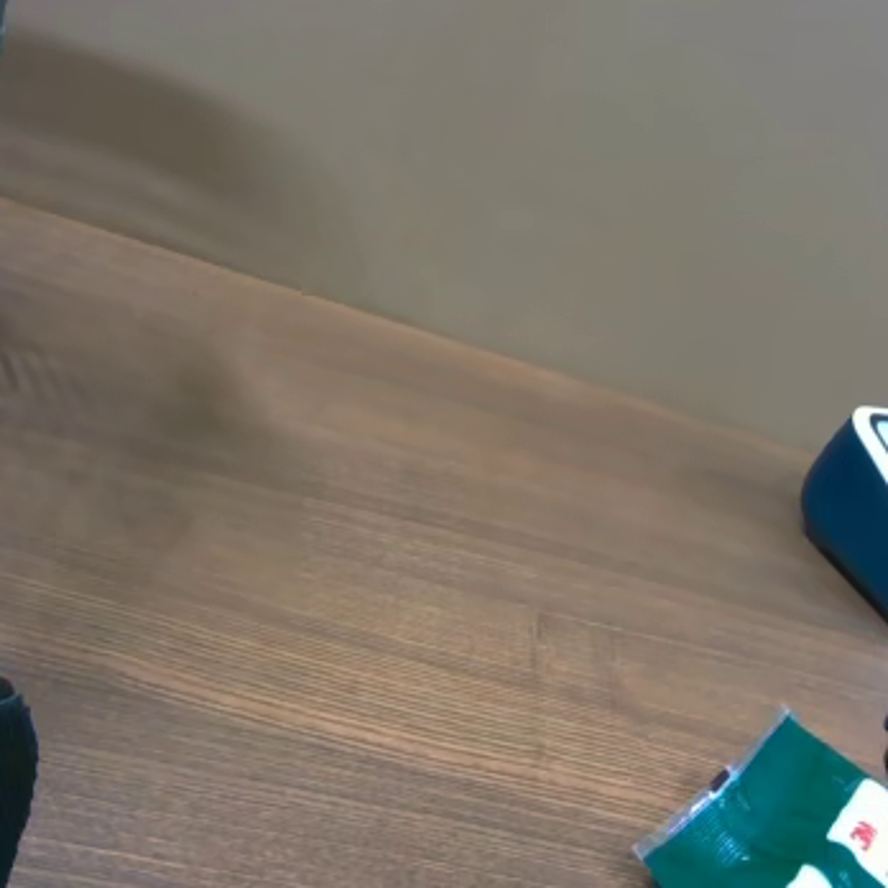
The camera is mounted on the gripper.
Measured at the fingertips, my distance to the green packet is 28.2 cm.
